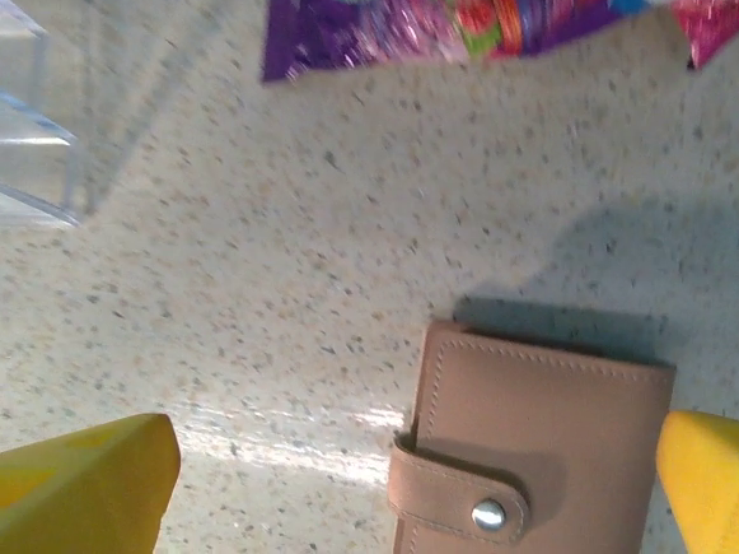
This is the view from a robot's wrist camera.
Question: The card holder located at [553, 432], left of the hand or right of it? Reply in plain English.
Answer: Hmm, right.

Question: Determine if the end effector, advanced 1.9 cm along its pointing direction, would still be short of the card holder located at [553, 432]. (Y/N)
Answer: Y

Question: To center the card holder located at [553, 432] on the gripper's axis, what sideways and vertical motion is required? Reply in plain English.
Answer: The gripper should go 4.2 cm to the right and 4.1 cm down.

